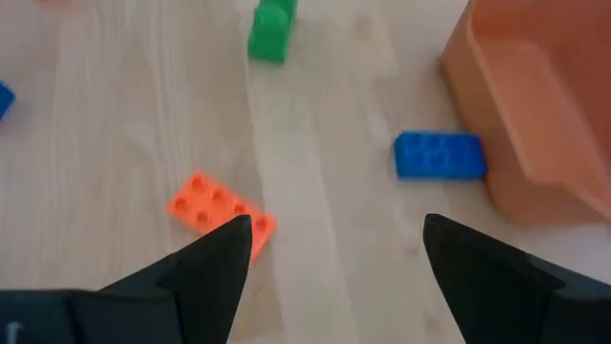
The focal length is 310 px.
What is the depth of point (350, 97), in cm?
25.8
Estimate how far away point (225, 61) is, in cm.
25.2
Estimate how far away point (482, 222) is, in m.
0.24
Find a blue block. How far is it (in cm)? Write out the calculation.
Pixel: (439, 156)
Edge pixels: (393, 154), (483, 156)
Size in pixels = sqrt((483 - 393)**2 + (156 - 154)**2) = 90 px
True size ~ 6.7 cm
Depth = focal length * true size / size in pixels = 310 * 6.7 / 90 = 23.1 cm
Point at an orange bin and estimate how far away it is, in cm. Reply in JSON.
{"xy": [535, 105], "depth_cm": 28.3}
